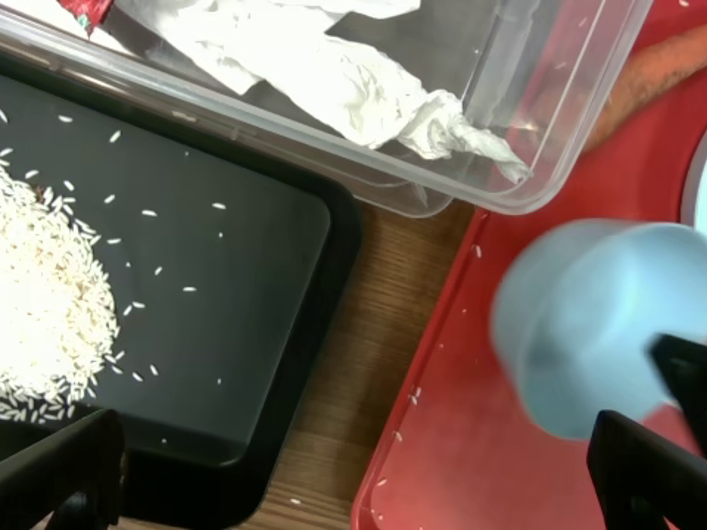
Operator: How far away from the viewer does the red tray at <470, 470> sit? Tell me briefly.
Robot: Depth: 0.305 m.
Operator: I need to point straight at the red tray at <470, 470>. How much left/right, how much up/down? Tell me briefly.
Robot: 0.070 m right and 0.179 m down, then it's aligned.
Operator: With 0.4 m more along my pointing direction, would I still be short of the carrot at <660, 65>? Yes or no?
Robot: no
Operator: What vertical jog, in the gripper's frame, puts the fingertips in line with the carrot at <660, 65>? Answer in a sentence.
Robot: Moving 0.058 m up aligns it.
Operator: Identify whether the carrot at <660, 65> is left or right of the gripper in the image. Answer in a sentence.
Robot: For the carrot at <660, 65>, it's right.
